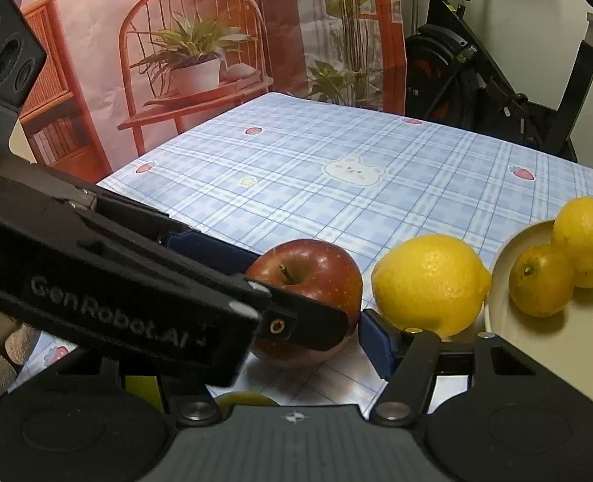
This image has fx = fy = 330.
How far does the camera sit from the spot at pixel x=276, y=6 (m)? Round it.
0.76
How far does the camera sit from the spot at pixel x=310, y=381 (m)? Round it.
0.17
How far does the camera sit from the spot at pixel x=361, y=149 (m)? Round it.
0.36
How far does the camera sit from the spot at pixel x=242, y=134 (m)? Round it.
0.44
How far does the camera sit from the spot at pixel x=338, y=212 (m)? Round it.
0.28
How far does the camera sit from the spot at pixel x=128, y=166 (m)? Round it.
0.42
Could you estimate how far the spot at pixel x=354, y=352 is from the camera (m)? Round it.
0.18
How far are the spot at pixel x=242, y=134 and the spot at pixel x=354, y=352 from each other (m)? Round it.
0.35
